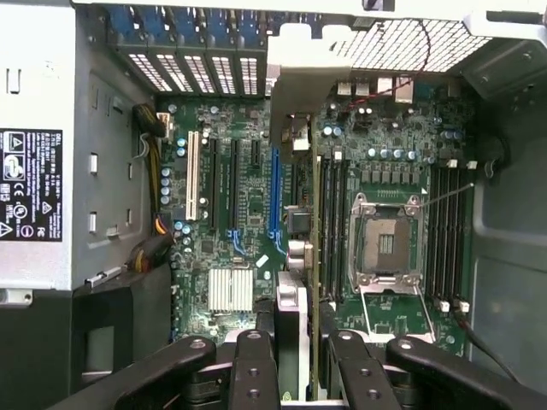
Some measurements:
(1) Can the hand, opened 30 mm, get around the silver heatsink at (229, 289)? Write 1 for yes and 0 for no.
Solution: 0
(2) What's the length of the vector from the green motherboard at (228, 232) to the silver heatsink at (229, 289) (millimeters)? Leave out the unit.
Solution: 58
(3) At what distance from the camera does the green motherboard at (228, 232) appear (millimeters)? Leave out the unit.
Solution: 329
